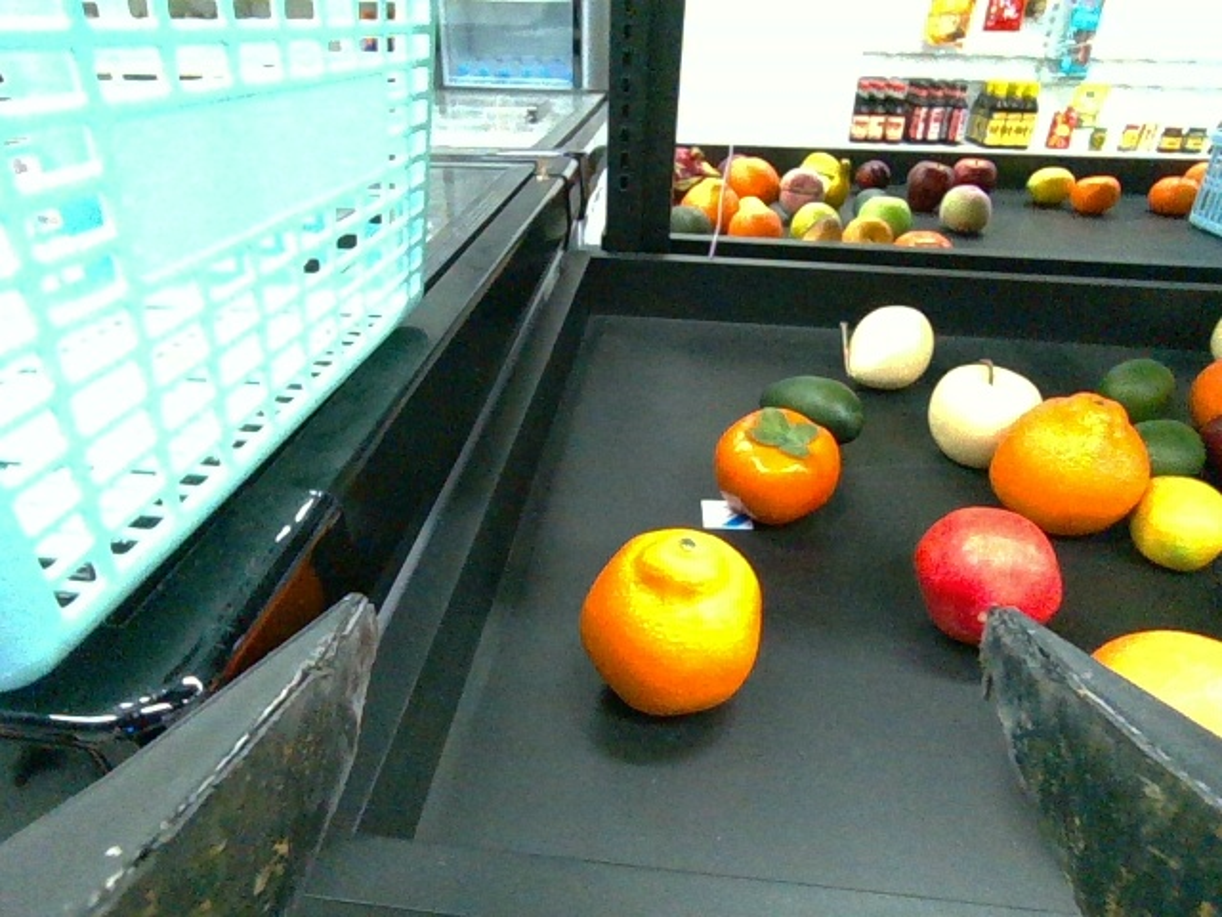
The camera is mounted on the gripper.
narrower than 190mm, the dimpled orange fruit near 671,621? (Y/N) -> Y.
I need to know which of the dimpled orange fruit near 671,621 and the pale blue basket near 191,287 is farther from the camera. -> The dimpled orange fruit.
